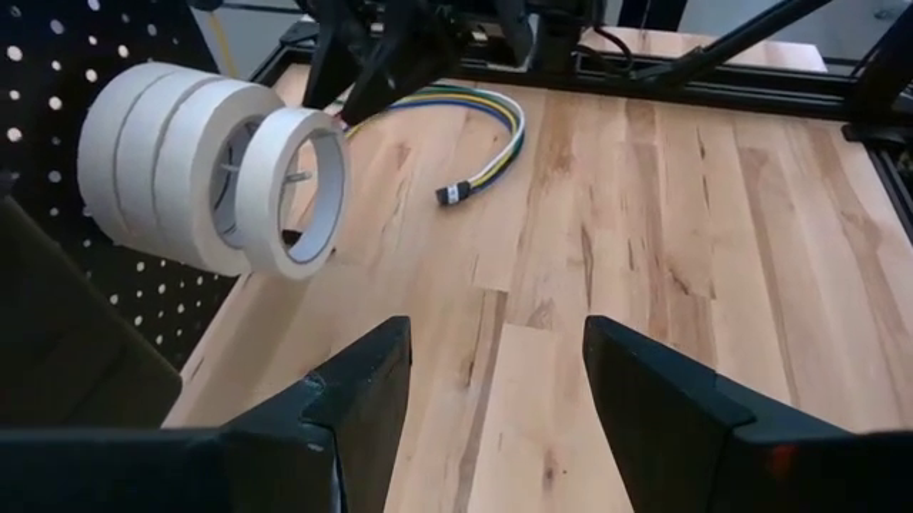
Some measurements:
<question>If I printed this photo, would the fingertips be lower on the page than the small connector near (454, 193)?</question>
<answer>Yes.</answer>
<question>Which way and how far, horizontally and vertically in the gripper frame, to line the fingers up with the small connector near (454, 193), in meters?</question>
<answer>The sideways and vertical offset from the gripper's axis to the small connector near (454, 193) is 0.018 m to the left and 0.040 m down.</answer>
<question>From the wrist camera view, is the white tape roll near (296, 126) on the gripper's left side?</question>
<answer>Yes</answer>
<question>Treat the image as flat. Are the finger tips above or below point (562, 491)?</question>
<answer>In the image, the finger tips are above point (562, 491).</answer>
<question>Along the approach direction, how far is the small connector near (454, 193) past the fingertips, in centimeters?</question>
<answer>In the pointing direction, the distance still to close between the jaws and the small connector near (454, 193) is 36.7 cm.</answer>
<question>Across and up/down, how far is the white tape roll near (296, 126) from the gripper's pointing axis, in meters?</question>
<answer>In the gripper's own frame, pointing the fingers straight at the white tape roll near (296, 126) calls for a shift of 0.100 m to the left and 0.039 m up.</answer>
